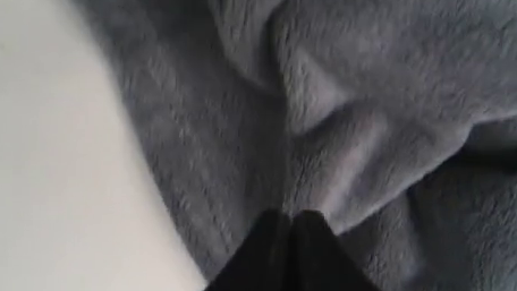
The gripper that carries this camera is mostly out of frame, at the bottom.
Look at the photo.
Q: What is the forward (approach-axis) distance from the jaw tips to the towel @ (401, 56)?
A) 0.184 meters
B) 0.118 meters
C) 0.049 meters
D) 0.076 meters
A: C)
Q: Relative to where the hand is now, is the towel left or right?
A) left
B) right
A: B)
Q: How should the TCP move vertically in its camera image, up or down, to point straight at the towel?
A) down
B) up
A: B)
